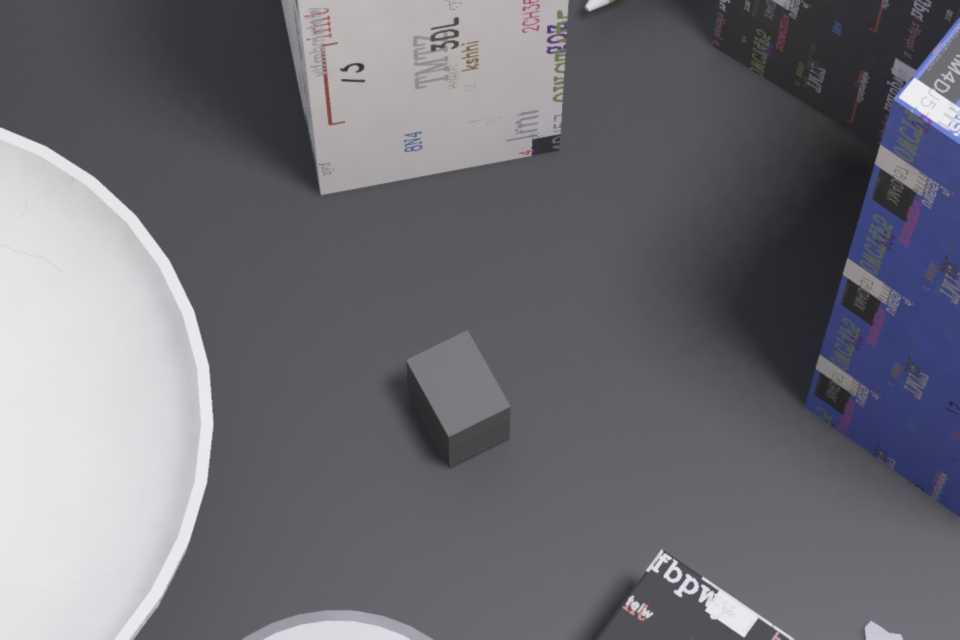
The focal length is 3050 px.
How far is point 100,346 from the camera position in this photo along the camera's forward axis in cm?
83.2

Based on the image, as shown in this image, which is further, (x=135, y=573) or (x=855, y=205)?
(x=855, y=205)

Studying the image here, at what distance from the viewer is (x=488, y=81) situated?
0.82m

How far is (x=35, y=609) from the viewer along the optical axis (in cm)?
81.3

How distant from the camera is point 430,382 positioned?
0.82 m

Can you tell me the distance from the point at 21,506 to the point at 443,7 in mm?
181

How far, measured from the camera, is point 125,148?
872 mm

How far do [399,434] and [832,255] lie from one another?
13.3 centimetres

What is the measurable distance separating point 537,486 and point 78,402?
12.7 centimetres

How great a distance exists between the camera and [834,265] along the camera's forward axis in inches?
33.80

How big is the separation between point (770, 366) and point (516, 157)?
3.72 inches

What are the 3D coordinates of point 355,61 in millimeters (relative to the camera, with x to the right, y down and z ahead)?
(-32, -67, 793)

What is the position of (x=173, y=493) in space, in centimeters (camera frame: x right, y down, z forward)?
(-8.1, 4.6, 80.2)

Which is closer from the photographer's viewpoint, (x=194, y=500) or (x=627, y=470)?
(x=194, y=500)

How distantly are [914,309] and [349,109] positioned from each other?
169 millimetres

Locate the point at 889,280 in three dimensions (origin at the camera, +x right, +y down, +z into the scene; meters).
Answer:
(0.099, -0.010, 0.738)

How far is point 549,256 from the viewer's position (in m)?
0.86

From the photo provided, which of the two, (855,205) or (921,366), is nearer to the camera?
(921,366)

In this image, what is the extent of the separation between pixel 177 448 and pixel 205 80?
0.13 m

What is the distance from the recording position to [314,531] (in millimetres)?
829

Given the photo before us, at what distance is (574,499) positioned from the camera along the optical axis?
0.83 m
